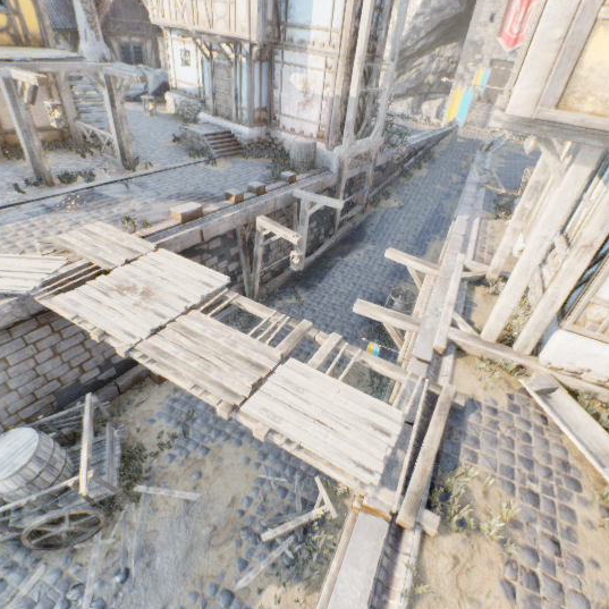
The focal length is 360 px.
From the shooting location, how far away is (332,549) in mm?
6870

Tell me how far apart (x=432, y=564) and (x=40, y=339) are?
800 cm

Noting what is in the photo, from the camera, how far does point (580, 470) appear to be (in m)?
5.09

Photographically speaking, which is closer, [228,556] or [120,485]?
[228,556]

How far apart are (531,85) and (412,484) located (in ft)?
16.5

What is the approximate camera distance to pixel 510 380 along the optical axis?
6.38 meters

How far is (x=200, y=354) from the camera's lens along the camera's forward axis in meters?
5.87

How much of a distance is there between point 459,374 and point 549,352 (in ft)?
5.13

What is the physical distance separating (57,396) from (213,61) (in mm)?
13915

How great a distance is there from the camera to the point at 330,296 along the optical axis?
44.5 feet

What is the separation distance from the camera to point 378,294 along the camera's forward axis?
45.5 ft

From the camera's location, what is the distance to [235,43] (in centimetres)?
1385

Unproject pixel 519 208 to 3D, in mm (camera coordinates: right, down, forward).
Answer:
(4697, -2096, 7777)

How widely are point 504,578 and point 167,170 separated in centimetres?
1398

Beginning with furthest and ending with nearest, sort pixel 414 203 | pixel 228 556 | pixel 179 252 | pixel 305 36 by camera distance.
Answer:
pixel 414 203 > pixel 305 36 > pixel 179 252 > pixel 228 556

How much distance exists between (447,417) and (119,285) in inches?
250

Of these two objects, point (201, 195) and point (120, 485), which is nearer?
point (120, 485)

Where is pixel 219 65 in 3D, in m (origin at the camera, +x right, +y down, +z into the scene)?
(-3.45, -9.77, 14.90)

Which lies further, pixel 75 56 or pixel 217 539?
pixel 75 56

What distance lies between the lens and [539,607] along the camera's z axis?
3.78 metres

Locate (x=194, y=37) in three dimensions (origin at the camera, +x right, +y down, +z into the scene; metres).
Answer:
(-4.21, -10.26, 14.06)

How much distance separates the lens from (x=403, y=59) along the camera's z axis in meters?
40.4

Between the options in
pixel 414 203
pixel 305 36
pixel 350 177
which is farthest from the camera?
pixel 414 203
